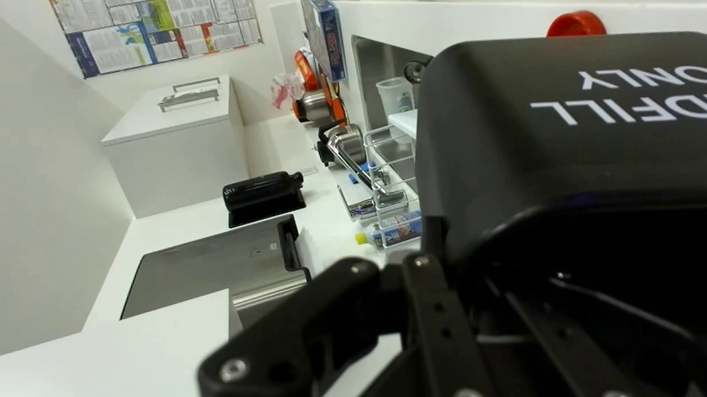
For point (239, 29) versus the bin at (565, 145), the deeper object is point (239, 29).
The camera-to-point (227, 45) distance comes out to 208.7 centimeters.
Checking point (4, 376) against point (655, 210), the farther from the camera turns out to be point (4, 376).
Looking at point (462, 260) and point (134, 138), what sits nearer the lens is point (462, 260).
